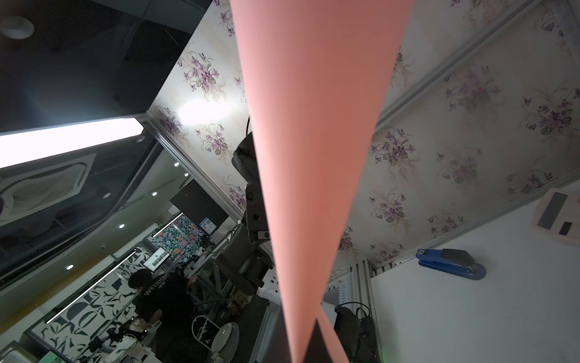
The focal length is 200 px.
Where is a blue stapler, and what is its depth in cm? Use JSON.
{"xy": [452, 262], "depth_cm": 50.6}
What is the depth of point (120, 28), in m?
2.15
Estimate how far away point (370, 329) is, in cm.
55.9
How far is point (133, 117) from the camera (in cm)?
66.9
